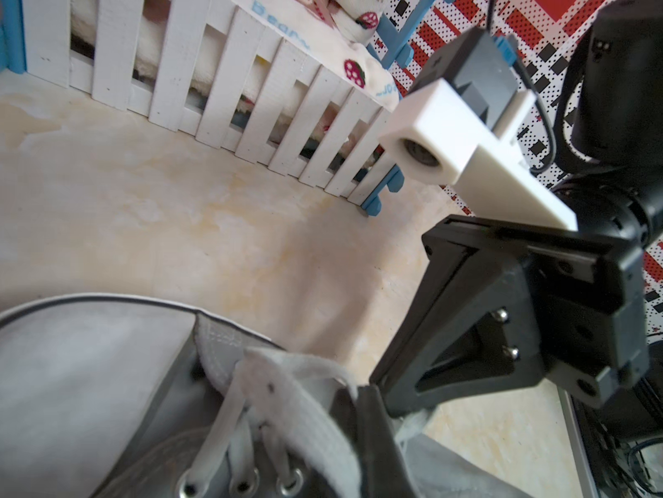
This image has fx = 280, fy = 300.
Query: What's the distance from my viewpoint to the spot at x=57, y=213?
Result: approx. 15.2 cm
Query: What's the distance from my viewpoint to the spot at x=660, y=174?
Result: approx. 13.6 cm
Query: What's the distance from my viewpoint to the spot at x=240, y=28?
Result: approx. 18.5 cm
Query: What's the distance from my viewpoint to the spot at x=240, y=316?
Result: approx. 17.3 cm
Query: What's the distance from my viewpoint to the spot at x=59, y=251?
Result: approx. 14.3 cm
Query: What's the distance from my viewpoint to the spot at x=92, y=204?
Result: approx. 16.4 cm
